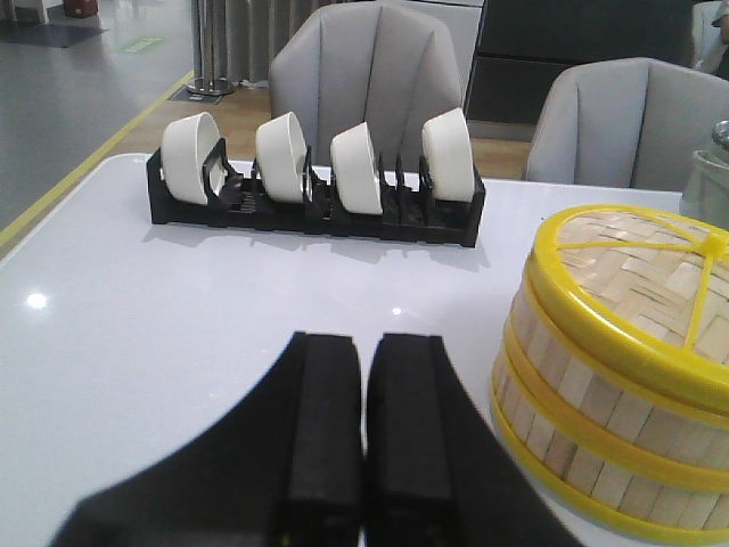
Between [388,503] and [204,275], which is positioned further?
[204,275]

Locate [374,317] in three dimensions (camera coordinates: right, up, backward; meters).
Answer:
(0.009, -0.070, -0.566)

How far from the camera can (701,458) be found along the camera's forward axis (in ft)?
1.10

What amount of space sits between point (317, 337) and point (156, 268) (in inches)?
21.16

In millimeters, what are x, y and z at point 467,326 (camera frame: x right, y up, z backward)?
(103, -79, -567)

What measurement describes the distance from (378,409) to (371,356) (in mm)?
430

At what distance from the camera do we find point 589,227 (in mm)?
429

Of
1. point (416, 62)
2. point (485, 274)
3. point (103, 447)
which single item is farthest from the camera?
point (416, 62)

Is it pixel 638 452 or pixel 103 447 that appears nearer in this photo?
pixel 638 452

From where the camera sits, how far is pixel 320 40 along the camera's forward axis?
1.44 meters

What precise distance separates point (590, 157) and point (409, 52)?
1.923ft

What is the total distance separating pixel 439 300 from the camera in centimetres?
60.2

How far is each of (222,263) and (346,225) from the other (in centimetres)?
15.9

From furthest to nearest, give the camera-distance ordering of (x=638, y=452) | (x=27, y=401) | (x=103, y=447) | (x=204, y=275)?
(x=204, y=275) > (x=27, y=401) > (x=103, y=447) > (x=638, y=452)

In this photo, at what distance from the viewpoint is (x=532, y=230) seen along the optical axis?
0.76 metres

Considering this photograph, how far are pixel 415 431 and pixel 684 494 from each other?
0.35 meters

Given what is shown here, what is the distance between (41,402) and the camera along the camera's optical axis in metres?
0.43

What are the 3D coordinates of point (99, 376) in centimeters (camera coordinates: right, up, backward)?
(-21.9, -10.6, -46.3)

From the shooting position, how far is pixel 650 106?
3.480 feet

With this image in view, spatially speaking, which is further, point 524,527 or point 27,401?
point 27,401

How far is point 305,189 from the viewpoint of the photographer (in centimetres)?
69.2

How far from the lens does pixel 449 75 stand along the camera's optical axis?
1365 millimetres

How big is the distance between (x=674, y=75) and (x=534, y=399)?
2.959 feet
